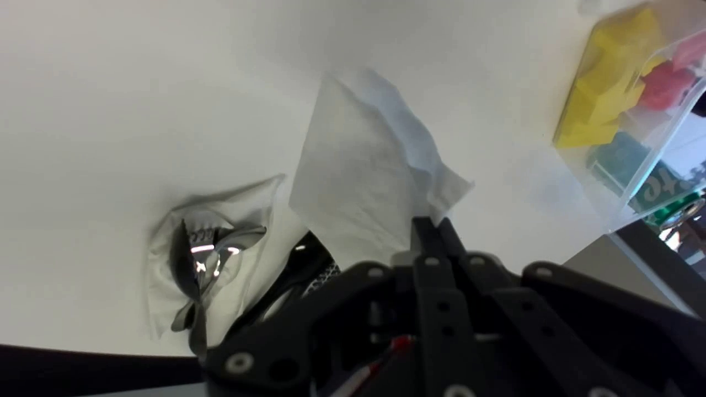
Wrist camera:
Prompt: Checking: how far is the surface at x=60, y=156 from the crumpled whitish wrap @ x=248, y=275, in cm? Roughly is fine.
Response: Around 20 cm, point to point.

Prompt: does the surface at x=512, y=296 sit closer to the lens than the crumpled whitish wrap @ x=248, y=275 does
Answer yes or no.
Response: Yes

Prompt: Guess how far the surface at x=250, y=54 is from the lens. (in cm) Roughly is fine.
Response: 25 cm.

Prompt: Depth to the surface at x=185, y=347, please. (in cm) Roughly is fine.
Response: Roughly 45 cm.

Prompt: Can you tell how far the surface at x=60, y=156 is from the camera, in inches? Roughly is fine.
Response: Depth: 10 in.

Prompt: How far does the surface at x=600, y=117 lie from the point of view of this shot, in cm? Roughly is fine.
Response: That's 40 cm.

